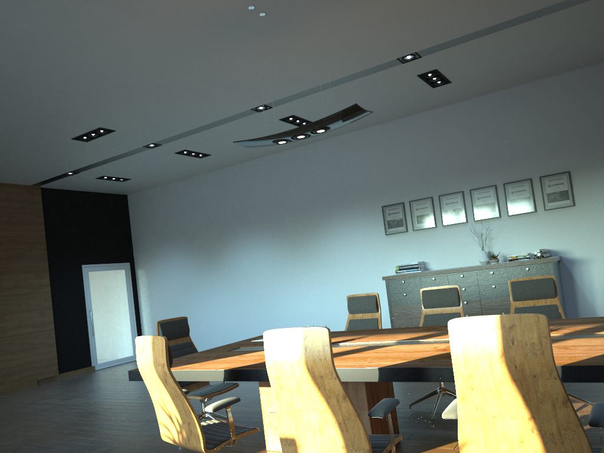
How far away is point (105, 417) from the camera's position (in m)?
6.19

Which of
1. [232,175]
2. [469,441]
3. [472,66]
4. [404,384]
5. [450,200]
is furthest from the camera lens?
[232,175]

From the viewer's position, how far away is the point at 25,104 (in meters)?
5.97

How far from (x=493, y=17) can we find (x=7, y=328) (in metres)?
8.91

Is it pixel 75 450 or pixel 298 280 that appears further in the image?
pixel 298 280

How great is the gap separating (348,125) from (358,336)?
480 cm

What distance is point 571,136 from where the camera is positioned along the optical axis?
711cm

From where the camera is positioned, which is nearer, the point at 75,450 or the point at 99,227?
the point at 75,450

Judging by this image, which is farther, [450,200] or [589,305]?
[450,200]

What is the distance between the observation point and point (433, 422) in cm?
448

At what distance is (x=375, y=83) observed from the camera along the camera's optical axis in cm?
668

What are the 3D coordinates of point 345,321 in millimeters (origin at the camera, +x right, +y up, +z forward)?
(748, -1216, 9013)

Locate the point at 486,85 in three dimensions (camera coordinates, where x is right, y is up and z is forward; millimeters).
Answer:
(2576, 2303, 7302)

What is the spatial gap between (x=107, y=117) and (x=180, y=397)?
477 centimetres

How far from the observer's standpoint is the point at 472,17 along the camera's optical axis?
5.18 metres

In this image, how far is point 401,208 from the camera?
841 centimetres

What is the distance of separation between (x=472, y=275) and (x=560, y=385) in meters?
5.29

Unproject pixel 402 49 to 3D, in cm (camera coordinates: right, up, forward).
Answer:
(110, 221, 572)

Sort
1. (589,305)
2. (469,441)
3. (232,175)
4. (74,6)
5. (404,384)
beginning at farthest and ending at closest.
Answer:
(232,175)
(589,305)
(404,384)
(74,6)
(469,441)

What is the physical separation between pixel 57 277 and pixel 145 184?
2.56m

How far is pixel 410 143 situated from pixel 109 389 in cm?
612

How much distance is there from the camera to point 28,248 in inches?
381

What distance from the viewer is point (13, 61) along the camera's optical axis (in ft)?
16.1
